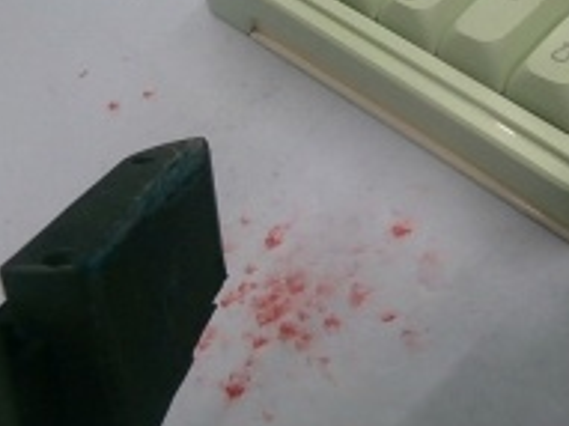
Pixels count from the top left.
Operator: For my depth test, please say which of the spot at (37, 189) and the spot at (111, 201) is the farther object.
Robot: spot at (37, 189)
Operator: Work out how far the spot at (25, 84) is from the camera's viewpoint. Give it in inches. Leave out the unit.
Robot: 9.5
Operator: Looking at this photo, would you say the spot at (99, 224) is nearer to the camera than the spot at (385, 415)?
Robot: yes
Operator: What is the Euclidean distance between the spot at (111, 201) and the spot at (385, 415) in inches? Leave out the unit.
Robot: 2.7
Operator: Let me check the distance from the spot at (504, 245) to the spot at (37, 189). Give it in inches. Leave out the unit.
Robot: 5.6
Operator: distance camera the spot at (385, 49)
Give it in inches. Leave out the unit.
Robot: 5.6
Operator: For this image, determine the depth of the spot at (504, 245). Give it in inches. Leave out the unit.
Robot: 5.2
